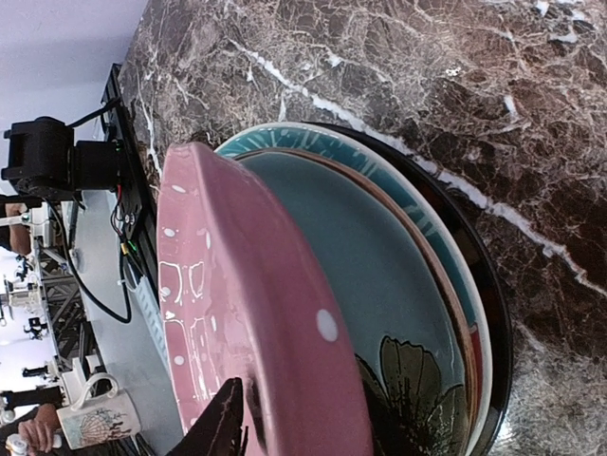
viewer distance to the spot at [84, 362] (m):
0.710
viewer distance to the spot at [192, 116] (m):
0.259
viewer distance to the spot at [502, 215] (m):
0.110
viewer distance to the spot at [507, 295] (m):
0.110
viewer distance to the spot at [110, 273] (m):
0.457
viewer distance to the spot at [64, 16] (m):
0.323
